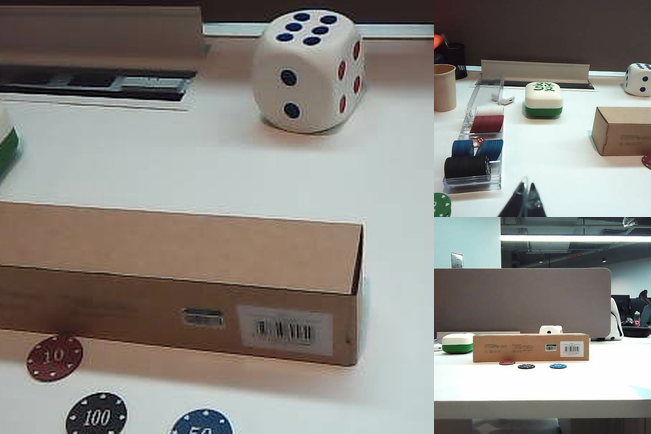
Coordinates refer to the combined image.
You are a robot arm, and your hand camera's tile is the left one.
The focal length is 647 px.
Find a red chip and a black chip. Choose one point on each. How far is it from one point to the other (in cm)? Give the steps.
Red chip: pixel (56, 359), depth ≈ 45.0 cm
Black chip: pixel (96, 420), depth ≈ 41.2 cm
Difference across the image ≈ 5.1 cm
Depth difference = 45.0 − 41.2 = 3.8 cm
Distance = √(difference across the image² + depth difference²) = √(5.1² + 3.8²) = 6.4 cm
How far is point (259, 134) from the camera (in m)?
0.61
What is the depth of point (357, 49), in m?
0.59
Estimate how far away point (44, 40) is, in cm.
76.1
